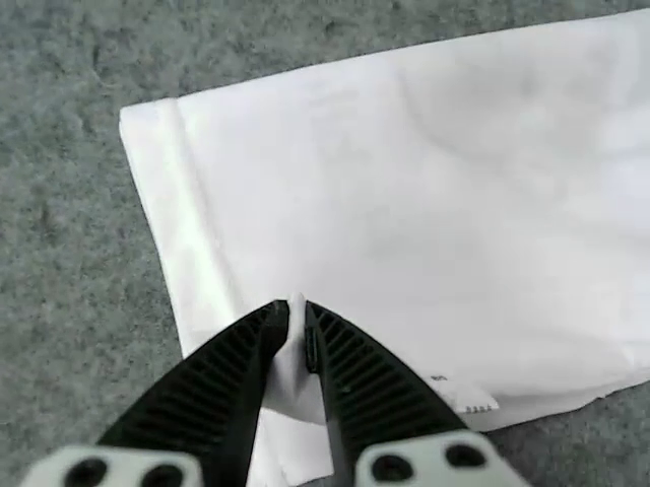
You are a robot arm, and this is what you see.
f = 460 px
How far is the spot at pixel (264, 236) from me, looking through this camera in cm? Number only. 17.3
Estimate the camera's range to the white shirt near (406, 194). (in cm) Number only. 17.6
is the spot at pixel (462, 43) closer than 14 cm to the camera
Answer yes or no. no
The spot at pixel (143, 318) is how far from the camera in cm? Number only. 16.9
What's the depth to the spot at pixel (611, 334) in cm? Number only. 16.5
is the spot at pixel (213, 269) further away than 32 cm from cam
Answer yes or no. no
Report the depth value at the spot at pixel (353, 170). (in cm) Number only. 17.7
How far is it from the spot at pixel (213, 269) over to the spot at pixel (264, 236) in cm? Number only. 2.2
